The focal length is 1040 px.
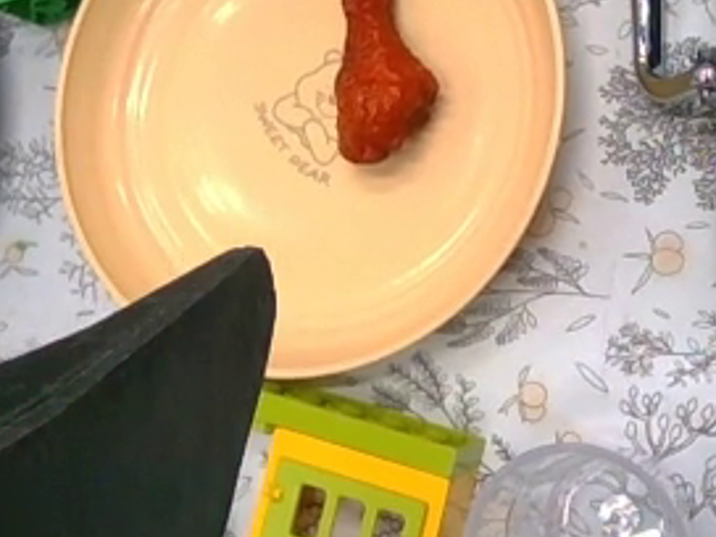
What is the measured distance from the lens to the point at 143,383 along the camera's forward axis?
0.362ft

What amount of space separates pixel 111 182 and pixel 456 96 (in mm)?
138

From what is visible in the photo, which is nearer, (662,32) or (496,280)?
(662,32)

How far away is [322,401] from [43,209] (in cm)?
15.4

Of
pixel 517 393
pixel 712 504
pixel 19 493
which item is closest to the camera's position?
pixel 19 493

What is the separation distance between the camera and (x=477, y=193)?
36.3 cm

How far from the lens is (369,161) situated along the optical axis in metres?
0.37

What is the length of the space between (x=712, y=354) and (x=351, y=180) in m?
0.14

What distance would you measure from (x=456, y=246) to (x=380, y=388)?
60 mm

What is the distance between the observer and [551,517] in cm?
34.3

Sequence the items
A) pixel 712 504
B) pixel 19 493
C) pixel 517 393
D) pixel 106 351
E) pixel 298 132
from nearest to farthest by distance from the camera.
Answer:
1. pixel 19 493
2. pixel 106 351
3. pixel 712 504
4. pixel 517 393
5. pixel 298 132

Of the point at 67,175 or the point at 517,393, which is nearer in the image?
the point at 517,393

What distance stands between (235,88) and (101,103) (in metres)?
0.05

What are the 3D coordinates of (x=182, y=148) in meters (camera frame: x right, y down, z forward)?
(-0.067, -0.047, 0.416)

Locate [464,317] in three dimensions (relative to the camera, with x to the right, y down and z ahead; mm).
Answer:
(38, 17, 372)

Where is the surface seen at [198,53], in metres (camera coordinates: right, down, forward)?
(-0.062, -0.084, 0.415)

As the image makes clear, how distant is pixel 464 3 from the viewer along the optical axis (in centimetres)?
36.9

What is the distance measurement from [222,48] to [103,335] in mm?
314

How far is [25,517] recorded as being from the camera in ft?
0.29

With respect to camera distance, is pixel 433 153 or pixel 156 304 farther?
pixel 433 153

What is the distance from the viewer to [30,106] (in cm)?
45.4

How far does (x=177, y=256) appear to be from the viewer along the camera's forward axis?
410mm

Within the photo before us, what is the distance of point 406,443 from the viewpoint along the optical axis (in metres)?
0.35
